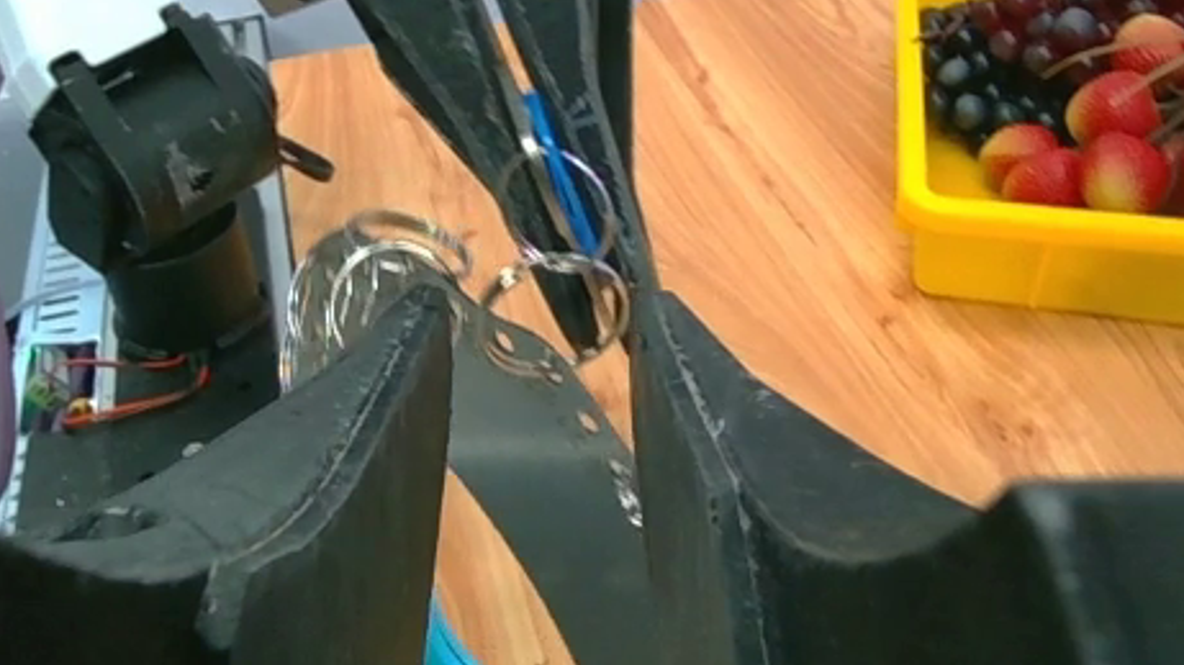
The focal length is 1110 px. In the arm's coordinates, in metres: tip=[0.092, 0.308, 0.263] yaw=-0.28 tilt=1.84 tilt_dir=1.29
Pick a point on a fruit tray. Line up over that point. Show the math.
Fruit tray: at (1175, 270)
Where the gripper would land: below the image
Error right in the image ≈ 0.261 m
Error up in the image ≈ 0.251 m
Image right, in the arm's axes = (cos(yaw), sin(yaw)) = (cos(-0.28), sin(-0.28)) = (0.961, -0.276)
Image up, in the arm's axes = (-sin(yaw), cos(yaw)) = (0.276, 0.961)
Move = error right × image right + error up × image up = 0.261 × (0.961, -0.276) + 0.251 × (0.276, 0.961) = (0.320, 0.169) m
Target = tip + move = (0.092, 0.308) + (0.320, 0.169) = (0.412, 0.477) m
Distance to move = √(0.320² + 0.169²) = 0.362 m
Lined up to begin with (within 0.02 m)? 0.362 ≥ 0.02, so no
